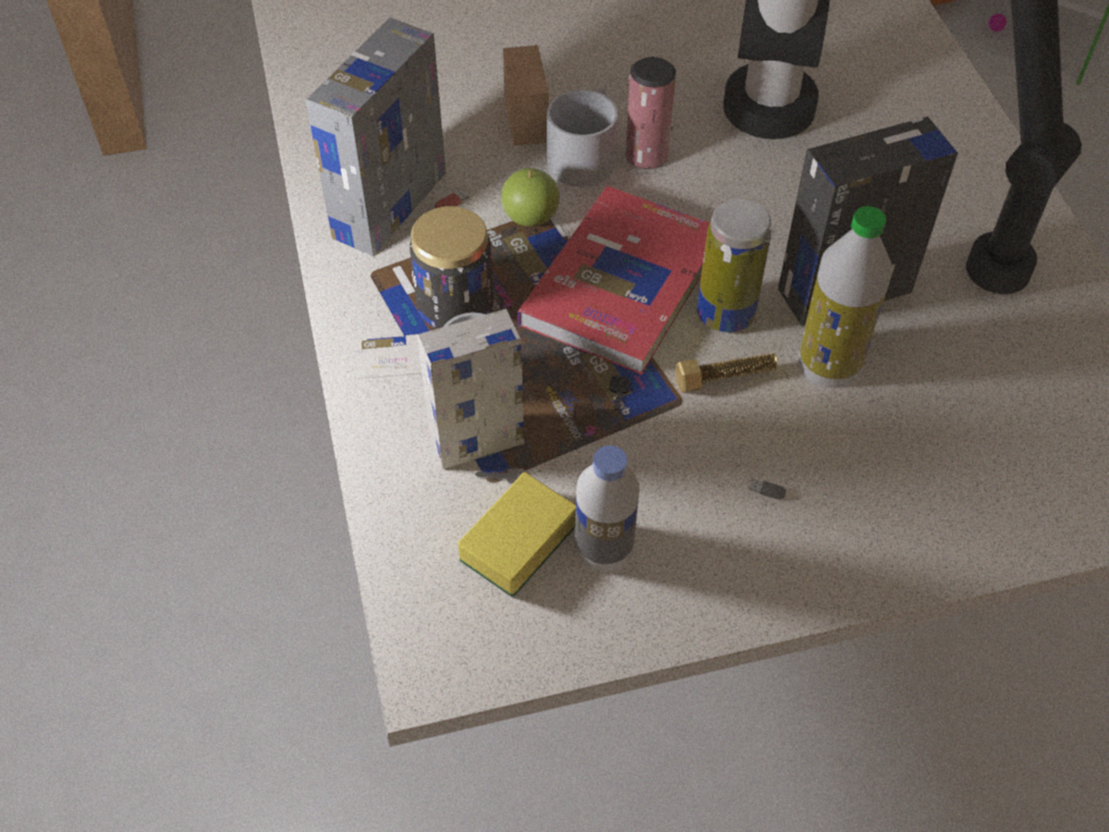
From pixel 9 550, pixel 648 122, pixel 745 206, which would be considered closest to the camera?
pixel 745 206

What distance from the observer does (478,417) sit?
1.294m

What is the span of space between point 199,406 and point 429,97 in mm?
1057

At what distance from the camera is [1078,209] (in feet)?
8.698

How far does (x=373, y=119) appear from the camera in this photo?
139.2 centimetres

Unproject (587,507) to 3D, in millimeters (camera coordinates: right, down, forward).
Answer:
(30, 84, 1193)

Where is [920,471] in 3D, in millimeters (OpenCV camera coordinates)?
(375, 56, 1343)

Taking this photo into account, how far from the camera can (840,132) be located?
5.401ft

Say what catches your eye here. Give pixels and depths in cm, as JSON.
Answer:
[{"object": "card", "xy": [386, 357], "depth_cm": 142.8}]

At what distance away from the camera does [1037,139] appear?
133.0 centimetres

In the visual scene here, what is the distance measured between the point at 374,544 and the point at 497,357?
0.227 meters

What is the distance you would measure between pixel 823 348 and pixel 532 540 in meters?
0.371

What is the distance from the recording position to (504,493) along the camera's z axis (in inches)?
50.68

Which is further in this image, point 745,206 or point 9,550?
point 9,550

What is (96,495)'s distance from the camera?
223.8 centimetres

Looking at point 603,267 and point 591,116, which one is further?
point 591,116

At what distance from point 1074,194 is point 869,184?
62.17 inches

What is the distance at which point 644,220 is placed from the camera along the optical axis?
4.984 ft
